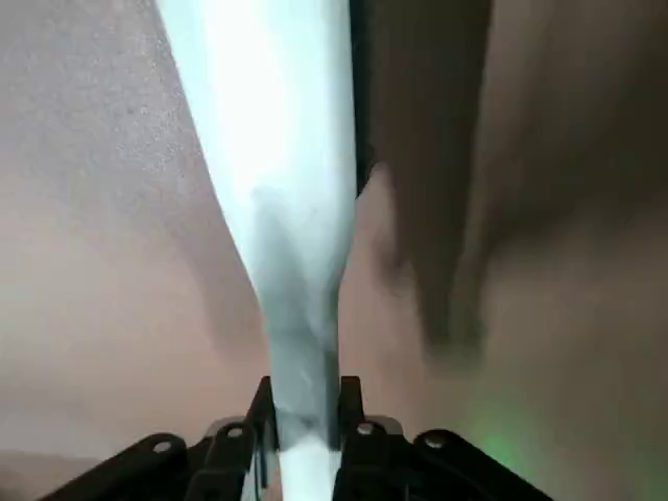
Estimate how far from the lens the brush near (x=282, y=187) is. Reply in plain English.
11.2 cm from the camera.
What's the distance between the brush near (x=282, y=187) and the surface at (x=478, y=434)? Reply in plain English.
Looks like 22.9 cm.
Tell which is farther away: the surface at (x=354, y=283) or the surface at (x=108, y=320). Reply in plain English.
The surface at (x=108, y=320) is deeper.
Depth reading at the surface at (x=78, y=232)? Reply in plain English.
Roughly 19.4 cm from the viewpoint.
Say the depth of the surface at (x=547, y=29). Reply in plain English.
That's 11.6 cm.
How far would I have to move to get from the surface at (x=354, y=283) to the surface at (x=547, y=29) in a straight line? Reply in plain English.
About 12.0 cm apart.
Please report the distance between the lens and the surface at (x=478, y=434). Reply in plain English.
I'd estimate 26.1 cm.
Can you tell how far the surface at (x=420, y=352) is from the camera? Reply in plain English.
That's 21.6 cm.
